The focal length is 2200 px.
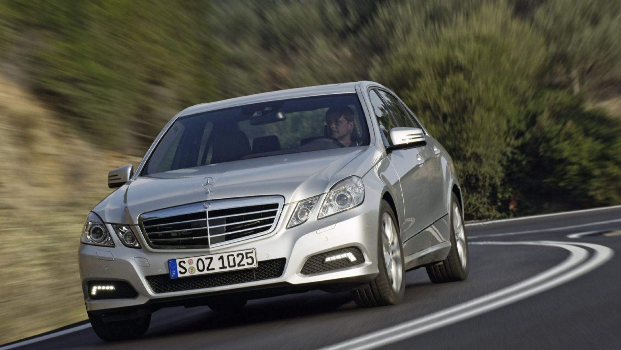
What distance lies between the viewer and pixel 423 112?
7956 centimetres

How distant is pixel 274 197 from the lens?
1384 cm

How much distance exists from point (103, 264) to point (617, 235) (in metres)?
16.7

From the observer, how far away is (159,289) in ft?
45.6

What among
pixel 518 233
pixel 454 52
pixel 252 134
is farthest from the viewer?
pixel 454 52

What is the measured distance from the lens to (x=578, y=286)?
16.4 metres

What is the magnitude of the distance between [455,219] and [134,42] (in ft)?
46.7

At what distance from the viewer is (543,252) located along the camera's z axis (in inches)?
975

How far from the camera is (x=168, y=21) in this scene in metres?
35.5

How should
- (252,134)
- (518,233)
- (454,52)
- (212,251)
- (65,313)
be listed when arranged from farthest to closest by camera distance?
(454,52) > (518,233) > (65,313) > (252,134) > (212,251)

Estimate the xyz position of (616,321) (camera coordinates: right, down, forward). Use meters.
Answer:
(1.75, 0.83, 12.52)

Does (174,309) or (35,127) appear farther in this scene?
(35,127)

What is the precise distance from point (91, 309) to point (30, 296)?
4899 mm

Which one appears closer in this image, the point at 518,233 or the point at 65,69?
the point at 65,69

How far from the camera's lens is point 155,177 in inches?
622

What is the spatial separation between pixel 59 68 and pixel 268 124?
11.9 metres

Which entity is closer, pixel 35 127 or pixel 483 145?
pixel 35 127

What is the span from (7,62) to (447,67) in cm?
5230

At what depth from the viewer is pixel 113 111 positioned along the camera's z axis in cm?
3067

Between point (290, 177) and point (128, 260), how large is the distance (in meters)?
1.17

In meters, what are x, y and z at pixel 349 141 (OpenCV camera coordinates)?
(0.28, -0.25, 16.17)

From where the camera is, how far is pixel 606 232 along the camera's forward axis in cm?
3241

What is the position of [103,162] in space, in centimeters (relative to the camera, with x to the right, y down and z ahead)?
(-279, -16, 2962)
